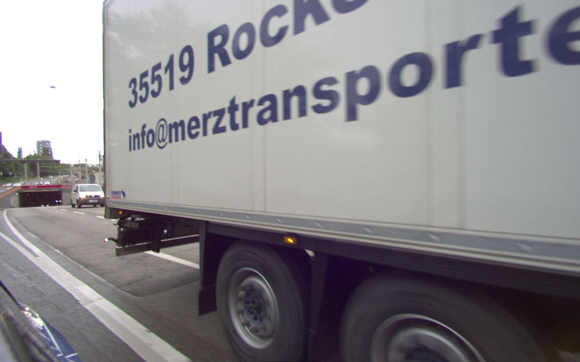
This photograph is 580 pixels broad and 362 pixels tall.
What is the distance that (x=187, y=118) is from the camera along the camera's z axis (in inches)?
104

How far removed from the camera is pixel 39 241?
25.8 ft

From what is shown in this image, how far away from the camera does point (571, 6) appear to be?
105 cm

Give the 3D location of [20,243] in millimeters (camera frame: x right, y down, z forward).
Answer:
(-6750, 1571, 7688)

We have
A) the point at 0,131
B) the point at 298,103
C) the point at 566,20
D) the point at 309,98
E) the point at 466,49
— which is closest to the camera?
the point at 566,20

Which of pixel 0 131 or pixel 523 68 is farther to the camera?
pixel 0 131

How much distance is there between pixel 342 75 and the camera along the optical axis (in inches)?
61.8

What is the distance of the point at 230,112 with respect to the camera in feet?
7.02

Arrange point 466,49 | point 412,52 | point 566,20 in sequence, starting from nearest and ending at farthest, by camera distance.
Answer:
point 566,20 < point 466,49 < point 412,52

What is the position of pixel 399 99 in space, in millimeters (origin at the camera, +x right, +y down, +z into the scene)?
(562, -388, 1486)

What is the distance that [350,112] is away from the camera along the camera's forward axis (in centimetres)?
151

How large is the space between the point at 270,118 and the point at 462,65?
122cm

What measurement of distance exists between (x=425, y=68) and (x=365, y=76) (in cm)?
27

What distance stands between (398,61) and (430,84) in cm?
26

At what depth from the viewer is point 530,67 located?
3.69 feet

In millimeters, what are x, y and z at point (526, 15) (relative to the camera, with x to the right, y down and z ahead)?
(901, -596, 1124)

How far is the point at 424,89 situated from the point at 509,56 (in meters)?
0.31

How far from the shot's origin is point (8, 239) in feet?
27.8

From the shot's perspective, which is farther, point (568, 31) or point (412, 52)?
point (412, 52)

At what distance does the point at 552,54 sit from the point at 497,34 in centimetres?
19

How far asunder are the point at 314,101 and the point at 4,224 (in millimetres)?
16143

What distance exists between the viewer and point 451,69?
1.27m

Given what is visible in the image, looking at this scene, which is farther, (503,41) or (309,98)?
(309,98)
